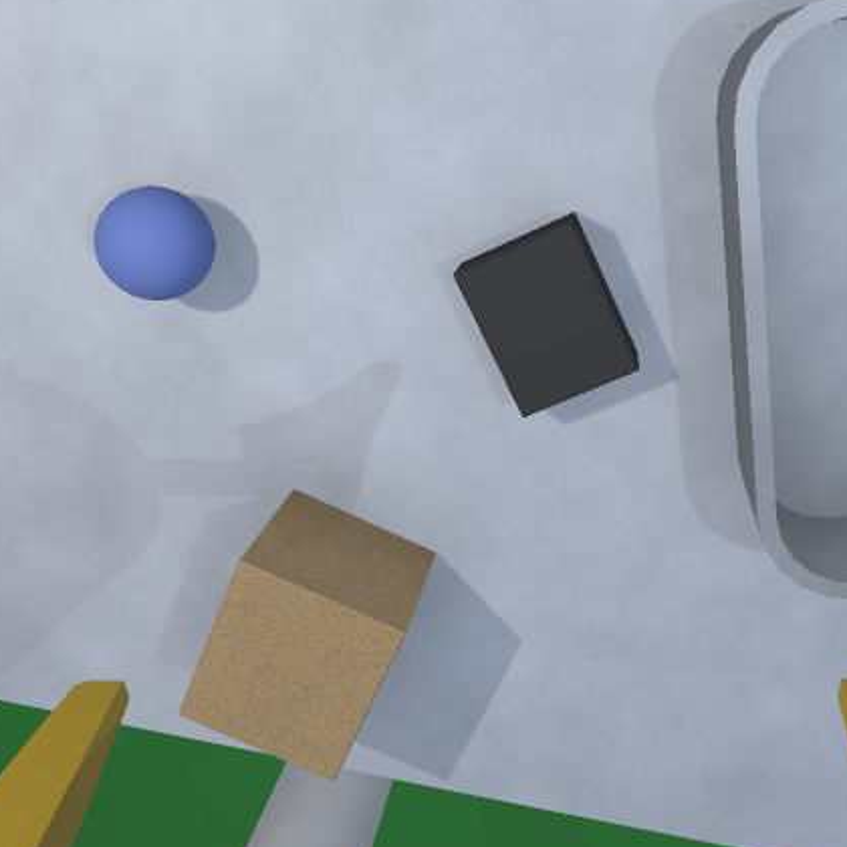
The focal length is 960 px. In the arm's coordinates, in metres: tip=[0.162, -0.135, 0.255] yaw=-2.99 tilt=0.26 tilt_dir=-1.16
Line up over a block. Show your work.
Block: at (547, 315)
Going straight down, the gripper lands at: (560, 319)
Gap right in the picture ≈ -0.005 m
Gap up in the picture ≈ 0.002 m
Picture right, in the arm's axes = (cos(yaw), sin(yaw)) = (cos(-2.99), sin(-2.99)) = (-0.989, -0.151)
Picture up, in the arm's axes = (-sin(yaw), cos(yaw)) = (0.151, -0.989)
Move = gap right × picture right + gap up × picture up = -0.005 × (-0.989, -0.151) + 0.002 × (0.151, -0.989) = (0.005, -0.001) m
Goal = tip + move = (0.162, -0.135) + (0.005, -0.001) = (0.167, -0.136) m
Length of the move = √(0.005² + (-0.001)²) = 0.005 m
Already lined up (within 0.02 m)? 0.005 < 0.02, so yes
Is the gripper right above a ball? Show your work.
Ball: at (154, 243)
Going straight down, the gripper lands at: (560, 319)
Gap right in the picture ≈ -0.144 m
Gap up in the picture ≈ 0.030 m
Picture right, in the arm's axes = (cos(yaw), sin(yaw)) = (cos(-2.99), sin(-2.99)) = (-0.989, -0.151)
Picture up, in the arm's axes = (-sin(yaw), cos(yaw)) = (0.151, -0.989)
Move = gap right × picture right + gap up × picture up = -0.144 × (-0.989, -0.151) + 0.030 × (0.151, -0.989) = (0.147, -0.008) m
Goal = tip + move = (0.162, -0.135) + (0.147, -0.008) = (0.309, -0.143) m
Length of the move = √(0.147² + (-0.008)²) = 0.147 m
Lined up (within 0.02 m)? 0.147 ≥ 0.02, so no
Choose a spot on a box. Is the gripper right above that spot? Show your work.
Box: at (307, 634)
Going straight down, the gripper lands at: (560, 319)
Gap right in the picture ≈ -0.093 m
Gap up in the picture ≈ -0.112 m
Picture right, in the arm's axes = (cos(yaw), sin(yaw)) = (cos(-2.99), sin(-2.99)) = (-0.989, -0.151)
Picture up, in the arm's axes = (-sin(yaw), cos(yaw)) = (0.151, -0.989)
Move = gap right × picture right + gap up × picture up = -0.093 × (-0.989, -0.151) + (-0.112) × (0.151, -0.989) = (0.075, 0.125) m
Goal = tip + move = (0.162, -0.135) + (0.075, 0.125) = (0.237, -0.010) m
Length of the move = √(0.075² + 0.125²) = 0.146 m
Lined up (within 0.02 m)? 0.146 ≥ 0.02, so no
